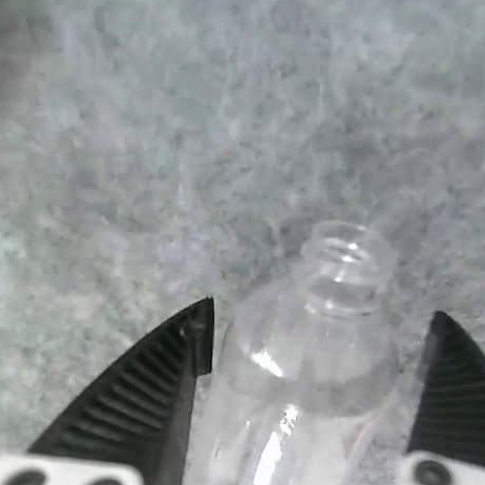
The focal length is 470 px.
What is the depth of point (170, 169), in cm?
11.9
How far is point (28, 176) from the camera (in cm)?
12.3
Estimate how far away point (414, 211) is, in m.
0.119
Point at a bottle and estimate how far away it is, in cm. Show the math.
Pixel: (307, 372)
Edge pixels: (224, 344), (393, 387)
Size in the image = sqrt((393 - 224)^2 + (387 - 344)^2) = 174 px
Physical size: about 5.1 cm
Distance = focal length * physical size / size in the image = 470 * 5.1 / 174 = 13.8 cm
